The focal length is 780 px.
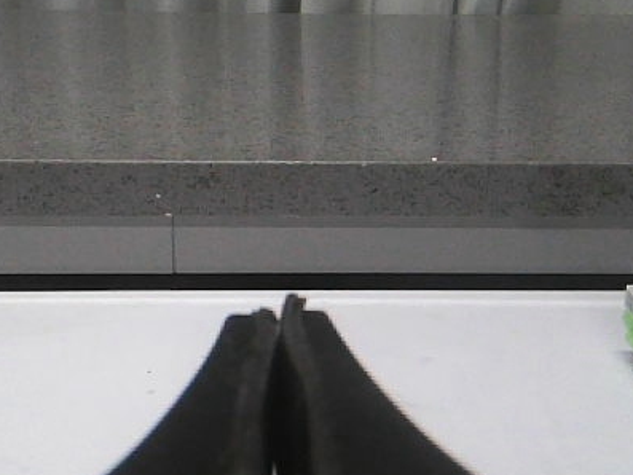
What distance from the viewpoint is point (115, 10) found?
3.670 feet

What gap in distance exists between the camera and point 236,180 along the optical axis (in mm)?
514

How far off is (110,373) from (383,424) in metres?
0.399

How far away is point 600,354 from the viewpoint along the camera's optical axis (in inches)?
19.37

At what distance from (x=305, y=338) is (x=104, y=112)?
0.544 m

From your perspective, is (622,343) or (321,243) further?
(321,243)

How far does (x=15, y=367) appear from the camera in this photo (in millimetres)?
462

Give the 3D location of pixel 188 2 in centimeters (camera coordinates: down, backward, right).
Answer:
(-33.7, -109.5, -18.3)

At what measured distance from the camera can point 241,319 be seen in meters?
0.116

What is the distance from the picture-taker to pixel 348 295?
551mm

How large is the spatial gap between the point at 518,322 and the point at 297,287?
0.500 feet

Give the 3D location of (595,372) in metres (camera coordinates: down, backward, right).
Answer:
(0.078, -0.476, 0.162)

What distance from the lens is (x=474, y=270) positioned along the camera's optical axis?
563 millimetres

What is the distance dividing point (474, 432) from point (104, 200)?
27.2 centimetres

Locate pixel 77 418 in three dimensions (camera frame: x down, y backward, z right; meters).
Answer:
(0.097, -0.422, -0.128)

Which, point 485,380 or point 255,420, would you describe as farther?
point 485,380

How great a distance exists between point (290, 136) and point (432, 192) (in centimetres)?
11.1

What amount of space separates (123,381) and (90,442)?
5.2cm

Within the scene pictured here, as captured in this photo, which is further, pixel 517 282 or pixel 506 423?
pixel 517 282

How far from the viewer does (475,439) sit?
41.9 cm

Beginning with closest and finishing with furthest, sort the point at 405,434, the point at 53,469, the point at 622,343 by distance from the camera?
1. the point at 405,434
2. the point at 53,469
3. the point at 622,343

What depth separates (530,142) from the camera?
0.556 meters

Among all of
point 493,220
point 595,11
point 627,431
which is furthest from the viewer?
point 595,11
